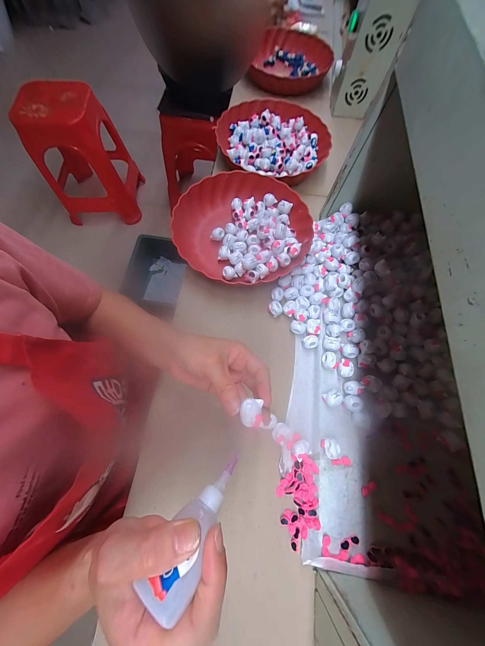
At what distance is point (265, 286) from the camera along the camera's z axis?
39.6 cm

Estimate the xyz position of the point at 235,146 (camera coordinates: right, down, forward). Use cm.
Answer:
(-1.4, -38.7, 48.7)

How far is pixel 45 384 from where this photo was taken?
0.196 m

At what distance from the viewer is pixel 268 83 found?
551 mm

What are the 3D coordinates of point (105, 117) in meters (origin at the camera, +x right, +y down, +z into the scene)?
(-0.673, -1.005, 1.087)

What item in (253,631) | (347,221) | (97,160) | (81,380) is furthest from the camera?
(97,160)

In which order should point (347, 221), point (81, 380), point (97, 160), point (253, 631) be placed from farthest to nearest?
point (97, 160) → point (347, 221) → point (253, 631) → point (81, 380)

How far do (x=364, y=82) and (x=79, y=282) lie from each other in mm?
742

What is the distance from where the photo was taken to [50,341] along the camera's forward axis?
0.660 ft

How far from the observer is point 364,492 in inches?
11.40

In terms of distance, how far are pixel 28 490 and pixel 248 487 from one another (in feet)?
0.786

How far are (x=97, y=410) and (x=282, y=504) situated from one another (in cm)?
26.4

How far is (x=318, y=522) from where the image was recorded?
0.928ft

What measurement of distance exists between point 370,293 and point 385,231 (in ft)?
0.429

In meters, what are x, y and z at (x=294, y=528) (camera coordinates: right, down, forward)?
(0.066, 0.265, 0.286)

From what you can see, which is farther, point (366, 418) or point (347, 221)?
point (347, 221)

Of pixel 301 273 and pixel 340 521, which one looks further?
pixel 301 273

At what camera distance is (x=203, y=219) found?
44.0cm

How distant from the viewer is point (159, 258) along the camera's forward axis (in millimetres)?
1178

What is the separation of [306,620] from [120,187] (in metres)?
1.580

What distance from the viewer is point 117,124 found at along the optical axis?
170.7cm

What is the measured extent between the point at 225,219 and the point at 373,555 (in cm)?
56.1
